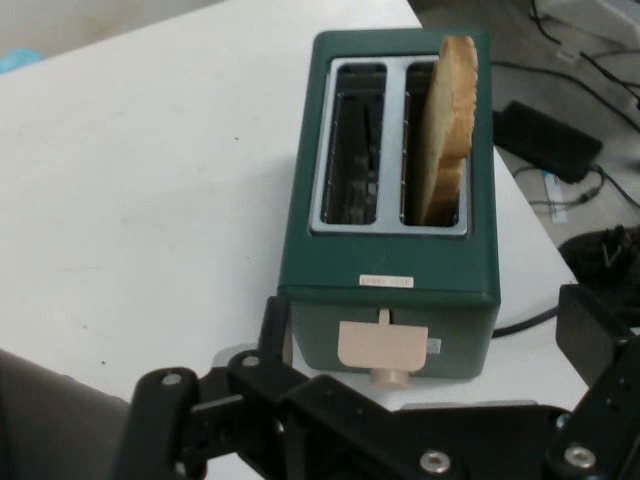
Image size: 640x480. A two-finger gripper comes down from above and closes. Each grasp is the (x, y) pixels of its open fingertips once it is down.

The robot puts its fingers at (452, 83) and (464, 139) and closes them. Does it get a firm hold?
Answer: No

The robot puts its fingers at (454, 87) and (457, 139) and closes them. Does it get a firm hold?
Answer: No

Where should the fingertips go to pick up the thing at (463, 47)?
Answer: [[421, 111], [491, 114]]

